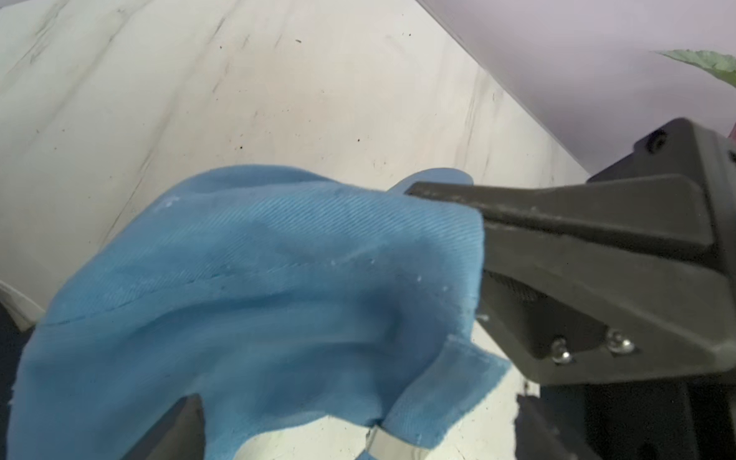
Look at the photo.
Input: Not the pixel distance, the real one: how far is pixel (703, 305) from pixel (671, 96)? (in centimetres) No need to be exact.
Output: about 59 centimetres
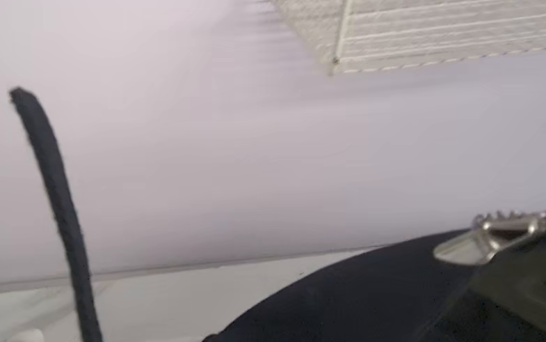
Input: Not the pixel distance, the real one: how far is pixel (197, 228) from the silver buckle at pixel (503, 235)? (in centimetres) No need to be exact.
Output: about 46 centimetres
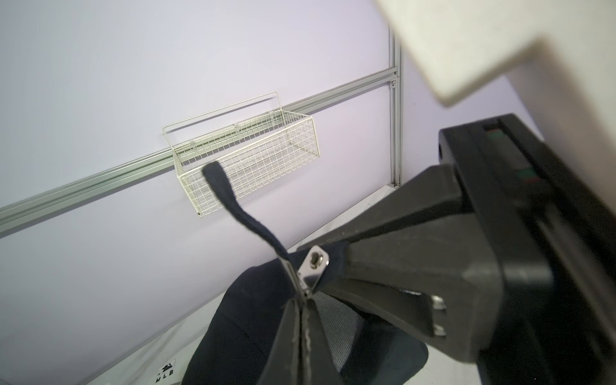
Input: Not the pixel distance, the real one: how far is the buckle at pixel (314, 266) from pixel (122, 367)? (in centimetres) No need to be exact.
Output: about 70 centimetres
